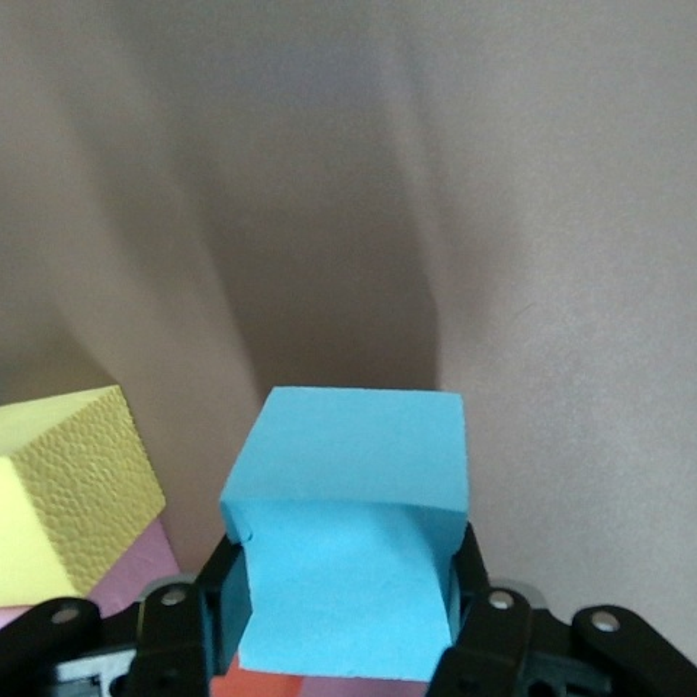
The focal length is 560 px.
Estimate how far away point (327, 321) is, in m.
0.211
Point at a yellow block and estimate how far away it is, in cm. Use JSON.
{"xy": [37, 494], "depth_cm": 18.9}
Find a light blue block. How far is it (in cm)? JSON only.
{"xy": [346, 492], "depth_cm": 13.2}
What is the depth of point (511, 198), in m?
0.187
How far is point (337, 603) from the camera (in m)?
0.141
